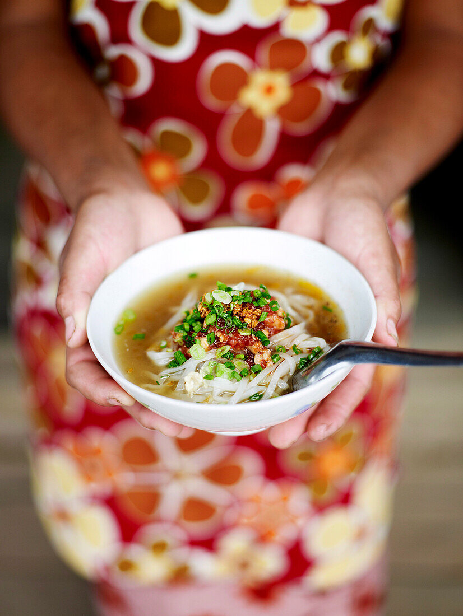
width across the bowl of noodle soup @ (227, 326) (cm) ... 15.4
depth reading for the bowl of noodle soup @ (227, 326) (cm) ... 46.2
